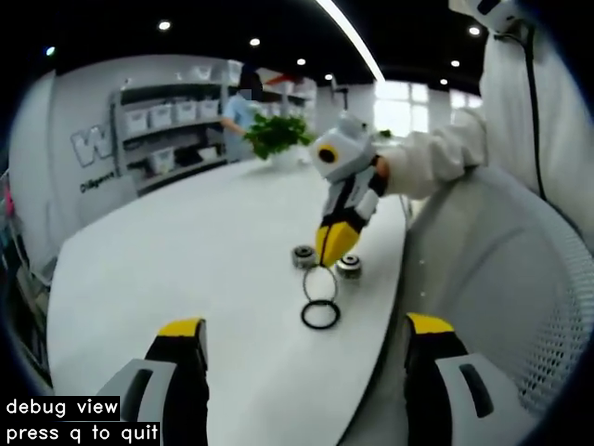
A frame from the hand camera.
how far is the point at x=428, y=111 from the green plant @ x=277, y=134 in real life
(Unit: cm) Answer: 496.9cm
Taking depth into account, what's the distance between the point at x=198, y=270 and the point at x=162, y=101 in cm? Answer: 275.5cm
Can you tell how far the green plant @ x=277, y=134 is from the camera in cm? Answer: 85.3cm
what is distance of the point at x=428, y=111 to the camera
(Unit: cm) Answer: 355.9cm
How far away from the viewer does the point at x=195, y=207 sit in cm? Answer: 57.8cm
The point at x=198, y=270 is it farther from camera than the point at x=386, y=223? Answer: no
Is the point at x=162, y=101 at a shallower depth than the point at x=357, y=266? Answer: no
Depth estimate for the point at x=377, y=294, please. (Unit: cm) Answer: 24.4cm
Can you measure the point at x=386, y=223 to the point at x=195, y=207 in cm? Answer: 56.4cm
